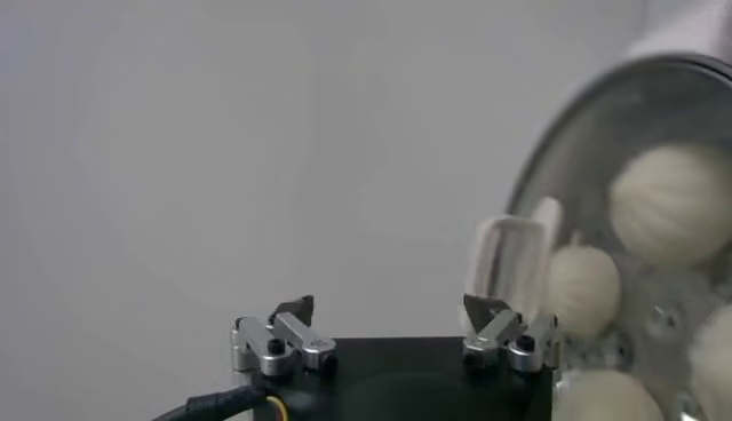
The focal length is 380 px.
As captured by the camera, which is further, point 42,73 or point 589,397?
point 42,73

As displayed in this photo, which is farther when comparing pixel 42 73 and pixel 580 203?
pixel 42 73

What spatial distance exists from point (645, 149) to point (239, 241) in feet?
1.699

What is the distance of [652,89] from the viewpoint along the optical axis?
23.4 cm

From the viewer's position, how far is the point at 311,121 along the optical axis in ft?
1.870

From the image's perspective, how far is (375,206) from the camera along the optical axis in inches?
22.60

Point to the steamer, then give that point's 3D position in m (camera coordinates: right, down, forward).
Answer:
[571, 143], at (0.161, -0.056, 0.299)

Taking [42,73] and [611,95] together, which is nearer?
[611,95]

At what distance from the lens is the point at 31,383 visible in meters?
0.593

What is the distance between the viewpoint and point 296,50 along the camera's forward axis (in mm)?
565

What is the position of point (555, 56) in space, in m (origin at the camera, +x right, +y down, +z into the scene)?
(0.282, -0.239, 0.567)

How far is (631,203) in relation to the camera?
0.771 ft

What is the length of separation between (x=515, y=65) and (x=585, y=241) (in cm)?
35.5

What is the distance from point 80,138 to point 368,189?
1.485 ft

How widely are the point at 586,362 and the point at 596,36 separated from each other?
505 mm

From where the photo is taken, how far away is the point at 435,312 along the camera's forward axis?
57.9 cm

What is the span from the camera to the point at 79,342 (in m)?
0.591

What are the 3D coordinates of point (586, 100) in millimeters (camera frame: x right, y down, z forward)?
(157, -82, 269)
